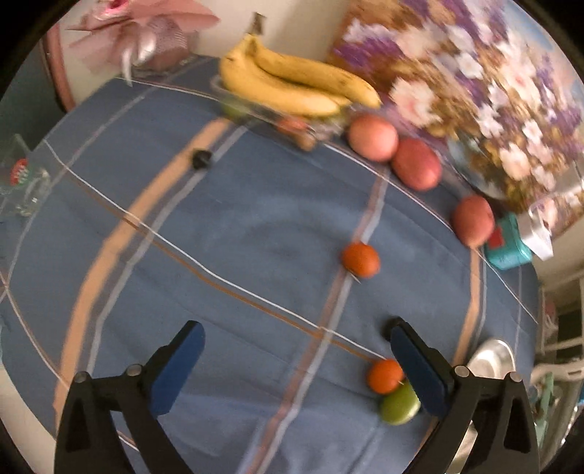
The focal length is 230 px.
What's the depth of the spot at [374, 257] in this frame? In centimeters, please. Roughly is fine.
Roughly 21 centimetres.
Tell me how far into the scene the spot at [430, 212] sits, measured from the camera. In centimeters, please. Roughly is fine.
Roughly 29 centimetres.
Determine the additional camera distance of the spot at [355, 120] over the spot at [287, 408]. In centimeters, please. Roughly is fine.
Roughly 9 centimetres.
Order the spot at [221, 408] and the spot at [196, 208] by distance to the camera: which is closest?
The spot at [221, 408].
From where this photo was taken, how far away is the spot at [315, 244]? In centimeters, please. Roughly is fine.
Roughly 23 centimetres.
